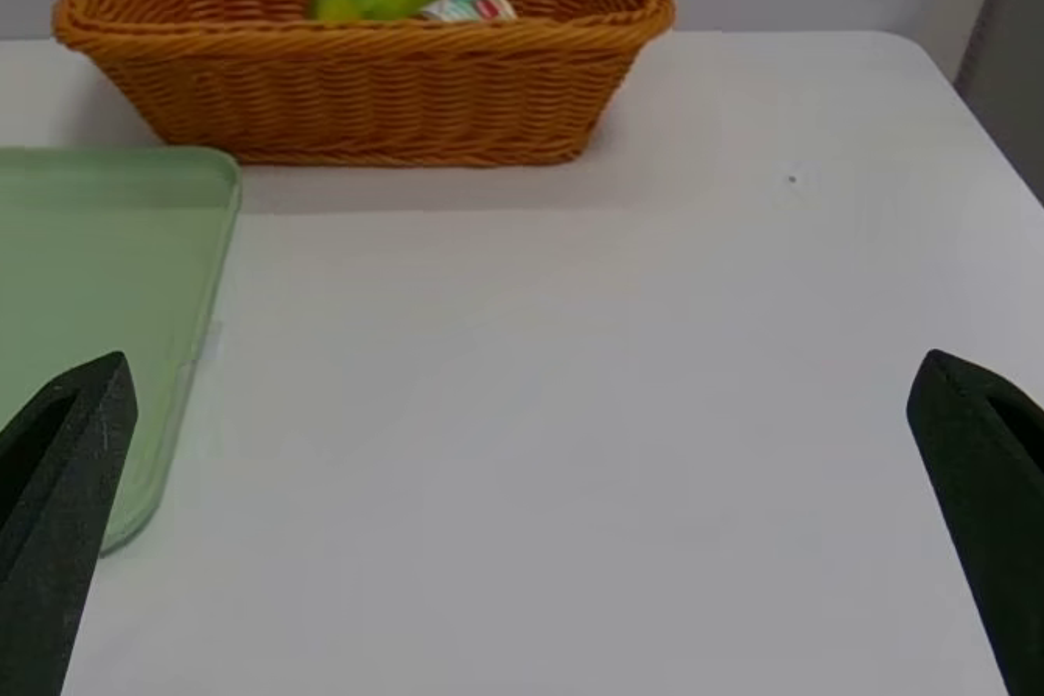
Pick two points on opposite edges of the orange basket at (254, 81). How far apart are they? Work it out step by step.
Real size ≈ 27.4 cm
Edges: (55, 26), (666, 26)
Size in pixels = 666 - 55 = 611 px
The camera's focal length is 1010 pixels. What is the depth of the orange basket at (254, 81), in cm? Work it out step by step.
Distance from the camera = focal length · real size / size in pixels = 1010 · 27.4 / 611 = 45.3 cm
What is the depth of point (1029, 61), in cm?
67.4
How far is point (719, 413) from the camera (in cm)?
39.5
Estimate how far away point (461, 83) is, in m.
0.473
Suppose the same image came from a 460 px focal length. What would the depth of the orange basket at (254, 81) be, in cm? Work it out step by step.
Distance from the camera = focal length · real size / size in pixels = 460 · 27.4 / 611 = 20.6 cm
